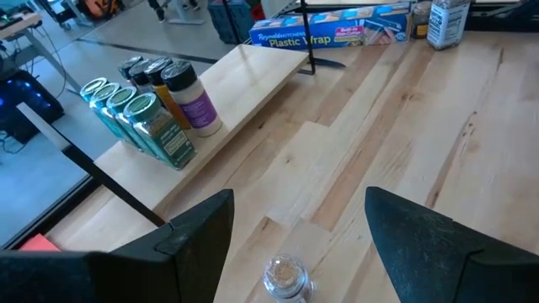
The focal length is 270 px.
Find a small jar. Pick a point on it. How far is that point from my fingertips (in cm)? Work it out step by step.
Where the fingertips would meet: at (296, 201), depth ~ 11.0 cm
Small jar: at (289, 284), depth ~ 24.1 cm
Ahead = object depth - fingertip depth = 24.1 - 11.0 = 13.1 cm
Right of the fingertips ~ 0.6 cm
Down from the fingertips ~ 9.8 cm
Straight-line distance = sqrt(ahead**2 + right**2 + down**2) = sqrt(13.1**2 + 0.6**2 + 9.8**2) = 16.4 cm
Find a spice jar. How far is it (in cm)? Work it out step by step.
Location: (178, 75)
Edge pixels: (172, 64), (212, 134)
Span in the image = sqrt((212 - 172)**2 + (134 - 64)**2) = 81 px
True span ~ 11.4 cm
Depth = focal length * true span / span in the image = 270 * 11.4 / 81 = 38.0 cm
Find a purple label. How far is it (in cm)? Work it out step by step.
Location: (199, 109)
Edge pixels: (187, 118), (212, 105)
Span in the image = sqrt((212 - 187)**2 + (118 - 105)**2) = 28 px
True span ~ 4.2 cm
Depth = focal length * true span / span in the image = 270 * 4.2 / 28 = 40.5 cm
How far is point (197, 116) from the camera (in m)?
0.405
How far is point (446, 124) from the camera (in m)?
0.381
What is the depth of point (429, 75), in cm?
45.8
